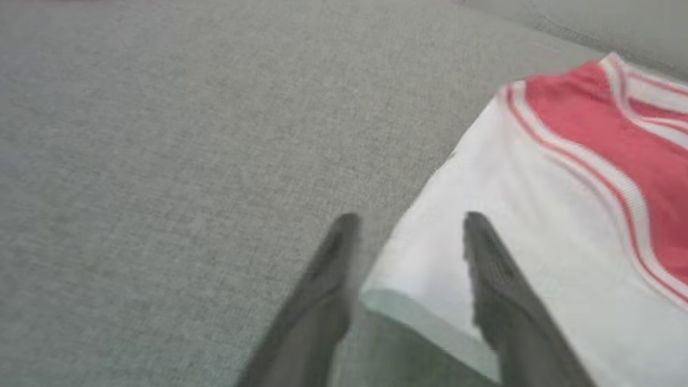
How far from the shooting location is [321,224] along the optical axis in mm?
148

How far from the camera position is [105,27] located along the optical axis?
216 mm

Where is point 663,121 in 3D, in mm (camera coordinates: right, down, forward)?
(170, -39, 184)

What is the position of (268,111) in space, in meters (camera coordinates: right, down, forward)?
(-0.033, -0.037, 0.184)

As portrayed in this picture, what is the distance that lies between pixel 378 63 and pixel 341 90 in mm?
39

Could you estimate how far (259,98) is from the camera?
190 mm

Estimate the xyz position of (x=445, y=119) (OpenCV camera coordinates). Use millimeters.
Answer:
(52, -38, 197)

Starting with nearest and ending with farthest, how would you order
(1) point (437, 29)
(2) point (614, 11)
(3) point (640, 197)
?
(3) point (640, 197)
(1) point (437, 29)
(2) point (614, 11)

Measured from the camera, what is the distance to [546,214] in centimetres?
14.3

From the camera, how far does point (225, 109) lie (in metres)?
0.182

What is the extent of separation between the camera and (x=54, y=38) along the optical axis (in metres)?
0.206

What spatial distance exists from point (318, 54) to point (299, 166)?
8.7 centimetres

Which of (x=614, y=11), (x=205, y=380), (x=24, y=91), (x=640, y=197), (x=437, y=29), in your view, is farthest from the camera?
(x=614, y=11)

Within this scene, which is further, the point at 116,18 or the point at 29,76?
the point at 116,18

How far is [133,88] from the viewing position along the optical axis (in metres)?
0.185

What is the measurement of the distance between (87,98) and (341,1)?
0.572ft

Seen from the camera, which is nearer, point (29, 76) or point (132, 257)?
point (132, 257)

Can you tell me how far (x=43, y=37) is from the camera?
0.205 metres

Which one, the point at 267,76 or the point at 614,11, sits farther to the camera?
the point at 614,11

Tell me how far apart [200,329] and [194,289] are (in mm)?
13

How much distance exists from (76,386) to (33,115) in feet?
0.364

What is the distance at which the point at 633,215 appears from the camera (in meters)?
0.140
